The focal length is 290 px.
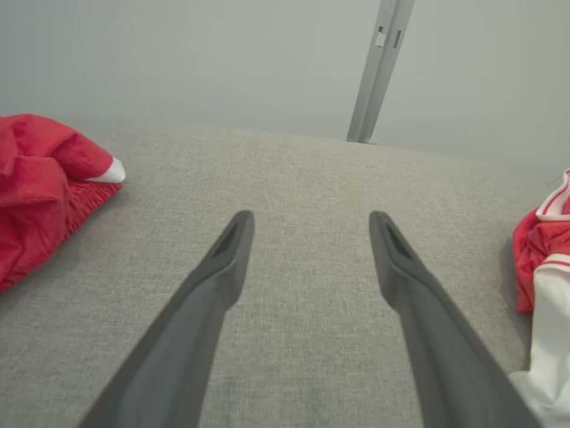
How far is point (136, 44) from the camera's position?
2.010 ft

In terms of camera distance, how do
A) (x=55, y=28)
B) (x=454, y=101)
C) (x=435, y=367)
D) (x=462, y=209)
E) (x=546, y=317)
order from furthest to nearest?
(x=454, y=101), (x=55, y=28), (x=462, y=209), (x=546, y=317), (x=435, y=367)

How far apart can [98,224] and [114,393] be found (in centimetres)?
21.9

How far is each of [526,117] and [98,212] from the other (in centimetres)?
96.1

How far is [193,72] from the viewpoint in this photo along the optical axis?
0.649 m

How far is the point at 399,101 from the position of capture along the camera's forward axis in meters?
0.701

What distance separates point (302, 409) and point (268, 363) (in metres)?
0.030

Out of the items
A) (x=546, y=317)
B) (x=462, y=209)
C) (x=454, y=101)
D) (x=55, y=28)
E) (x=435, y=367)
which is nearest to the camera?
(x=435, y=367)

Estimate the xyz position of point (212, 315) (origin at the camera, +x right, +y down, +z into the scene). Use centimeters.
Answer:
(-1.8, 2.5, 7.4)

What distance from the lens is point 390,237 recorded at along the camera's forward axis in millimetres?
90

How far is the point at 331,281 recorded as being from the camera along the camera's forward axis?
0.713 feet

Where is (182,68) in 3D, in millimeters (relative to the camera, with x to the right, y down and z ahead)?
(-228, -326, 643)

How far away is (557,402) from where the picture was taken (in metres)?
0.145

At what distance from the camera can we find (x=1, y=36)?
0.601 metres

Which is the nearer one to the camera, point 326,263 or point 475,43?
point 326,263

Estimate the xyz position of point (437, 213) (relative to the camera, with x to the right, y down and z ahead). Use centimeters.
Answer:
(16.1, -0.1, 29.5)

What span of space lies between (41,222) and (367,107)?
0.697 metres

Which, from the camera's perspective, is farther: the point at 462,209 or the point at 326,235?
the point at 462,209

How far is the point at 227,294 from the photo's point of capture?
0.083 meters

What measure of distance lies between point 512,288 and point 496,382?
23.4 centimetres

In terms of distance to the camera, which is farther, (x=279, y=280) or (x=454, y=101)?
(x=454, y=101)

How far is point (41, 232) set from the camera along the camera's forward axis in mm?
178

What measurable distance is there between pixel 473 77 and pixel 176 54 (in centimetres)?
69.6
